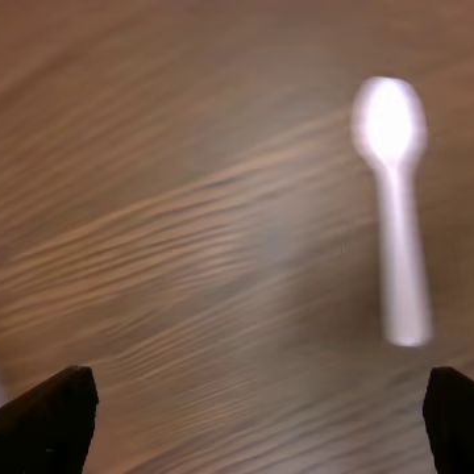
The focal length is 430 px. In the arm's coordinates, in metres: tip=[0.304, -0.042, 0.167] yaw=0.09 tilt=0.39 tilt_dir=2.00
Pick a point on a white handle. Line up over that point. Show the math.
White handle: at (407, 324)
Where the gripper would land: (293, 272)
Gap right in the picture: about 0.071 m
Gap up in the picture: about -0.029 m
Picture right, in the arm's axes = (cos(yaw), sin(yaw)) = (cos(0.09), sin(0.09)) = (0.996, 0.090)
Picture up, in the arm's axes = (-sin(yaw), cos(yaw)) = (-0.090, 0.996)
Move = gap right * picture right + gap up * picture up = 0.071 * (0.996, 0.090) + (-0.029) * (-0.090, 0.996) = (0.073, -0.022) m
New position = tip + move = (0.304, -0.042) + (0.073, -0.022) = (0.377, -0.064) m
Length of the move = sqrt(0.073^2 + (-0.022)^2) = 0.076 m
Already lined up (within 0.02 m)? 0.076 >= 0.02, so no
